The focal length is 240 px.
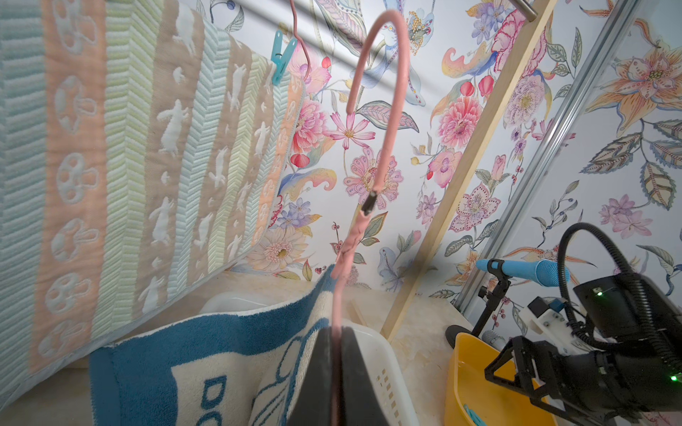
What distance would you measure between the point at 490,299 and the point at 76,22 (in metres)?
0.735

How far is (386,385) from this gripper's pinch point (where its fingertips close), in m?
0.251

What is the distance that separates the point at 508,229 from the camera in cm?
74.8

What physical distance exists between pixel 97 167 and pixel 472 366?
68.4 cm

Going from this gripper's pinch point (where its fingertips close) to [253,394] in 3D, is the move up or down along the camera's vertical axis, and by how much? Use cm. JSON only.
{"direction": "down", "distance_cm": 12.2}

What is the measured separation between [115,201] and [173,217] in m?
0.057

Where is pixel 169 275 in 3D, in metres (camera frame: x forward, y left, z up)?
(0.247, 0.174, -0.065)

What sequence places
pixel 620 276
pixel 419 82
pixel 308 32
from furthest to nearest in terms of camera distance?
pixel 419 82 > pixel 308 32 > pixel 620 276

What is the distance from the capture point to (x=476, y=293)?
0.784m

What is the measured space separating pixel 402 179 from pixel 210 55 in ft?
1.581

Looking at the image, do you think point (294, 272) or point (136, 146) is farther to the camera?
point (294, 272)

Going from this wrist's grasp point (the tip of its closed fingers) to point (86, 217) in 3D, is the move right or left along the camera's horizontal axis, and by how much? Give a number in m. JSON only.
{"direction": "left", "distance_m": 0.165}

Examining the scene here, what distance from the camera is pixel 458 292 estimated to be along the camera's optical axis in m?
0.816

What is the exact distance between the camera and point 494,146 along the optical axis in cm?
65.4

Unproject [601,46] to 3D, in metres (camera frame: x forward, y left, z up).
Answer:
(0.628, -0.695, 0.398)

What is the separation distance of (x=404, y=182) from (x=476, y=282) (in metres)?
0.447

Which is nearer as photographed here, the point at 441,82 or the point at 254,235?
the point at 254,235

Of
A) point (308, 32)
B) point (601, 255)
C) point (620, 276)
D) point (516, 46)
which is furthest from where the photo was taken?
point (601, 255)

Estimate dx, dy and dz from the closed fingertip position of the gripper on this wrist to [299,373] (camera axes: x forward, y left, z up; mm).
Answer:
(-16, 13, -1)

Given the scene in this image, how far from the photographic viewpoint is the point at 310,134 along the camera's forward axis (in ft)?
1.604

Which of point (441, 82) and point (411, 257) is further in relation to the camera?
point (411, 257)

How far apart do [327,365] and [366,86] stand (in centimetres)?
50.8

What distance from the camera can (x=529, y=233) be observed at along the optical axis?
70.7 centimetres

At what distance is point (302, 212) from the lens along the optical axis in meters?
0.541

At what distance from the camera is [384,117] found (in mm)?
527

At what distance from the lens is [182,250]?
0.252m

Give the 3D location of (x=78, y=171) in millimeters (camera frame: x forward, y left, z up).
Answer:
(143, 156, 20)
